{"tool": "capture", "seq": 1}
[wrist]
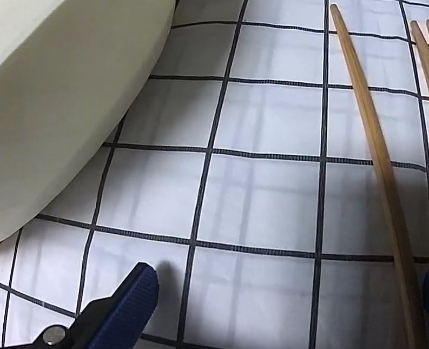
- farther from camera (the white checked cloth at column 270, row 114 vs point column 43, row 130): the white checked cloth at column 270, row 114
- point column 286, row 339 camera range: 0.10 m
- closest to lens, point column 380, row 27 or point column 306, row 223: point column 306, row 223
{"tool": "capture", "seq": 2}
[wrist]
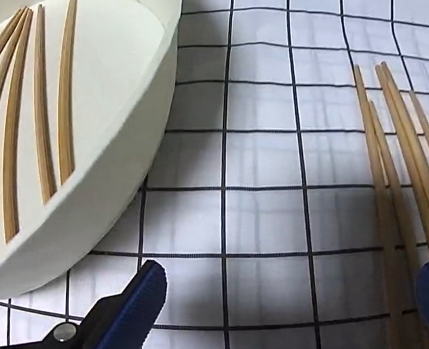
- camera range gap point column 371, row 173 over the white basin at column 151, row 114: 0.04 m
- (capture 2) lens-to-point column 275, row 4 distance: 0.25 m
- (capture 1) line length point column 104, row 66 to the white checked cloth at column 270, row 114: 0.07 m
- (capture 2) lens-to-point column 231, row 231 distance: 0.18 m
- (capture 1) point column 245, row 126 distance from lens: 0.14 m
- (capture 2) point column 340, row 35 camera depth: 0.24 m
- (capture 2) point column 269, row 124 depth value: 0.21 m
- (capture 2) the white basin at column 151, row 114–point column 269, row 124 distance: 0.09 m
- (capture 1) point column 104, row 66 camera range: 0.11 m
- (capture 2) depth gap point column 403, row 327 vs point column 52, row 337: 0.07 m
